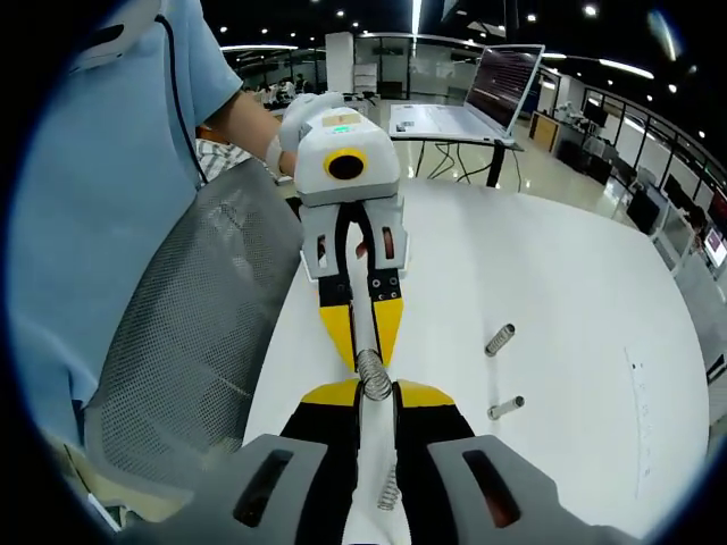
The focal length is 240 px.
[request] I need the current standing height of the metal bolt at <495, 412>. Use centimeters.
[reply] 5.7
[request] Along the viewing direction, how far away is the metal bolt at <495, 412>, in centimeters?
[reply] 19.9
